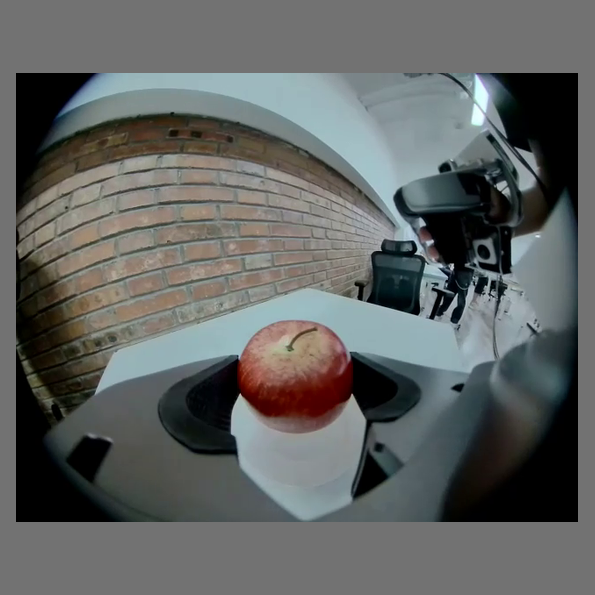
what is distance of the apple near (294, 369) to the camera 54 mm
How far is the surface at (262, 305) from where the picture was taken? 487 mm
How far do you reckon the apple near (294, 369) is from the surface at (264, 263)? 467 mm
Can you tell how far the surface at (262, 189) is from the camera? 397 mm
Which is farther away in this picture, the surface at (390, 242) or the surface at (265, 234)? the surface at (390, 242)
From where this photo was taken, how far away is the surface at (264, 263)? 480 mm
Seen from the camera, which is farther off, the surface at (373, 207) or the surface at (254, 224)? the surface at (373, 207)
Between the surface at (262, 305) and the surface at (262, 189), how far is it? 433 mm
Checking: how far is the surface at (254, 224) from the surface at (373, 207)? 1402 mm
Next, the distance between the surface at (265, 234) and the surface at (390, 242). 1265 mm
